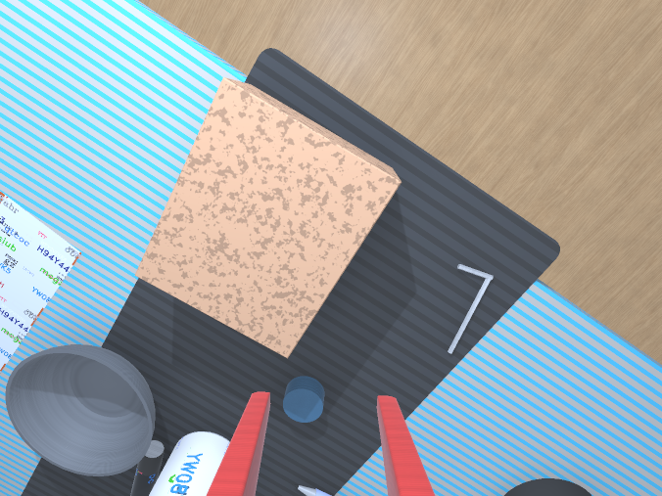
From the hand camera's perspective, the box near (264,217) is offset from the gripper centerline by 3.1 centimeters up.
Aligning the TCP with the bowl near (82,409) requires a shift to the left.
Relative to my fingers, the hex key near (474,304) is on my right.
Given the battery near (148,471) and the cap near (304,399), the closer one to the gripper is the cap.
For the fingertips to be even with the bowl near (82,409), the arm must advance 19.1 centimeters.
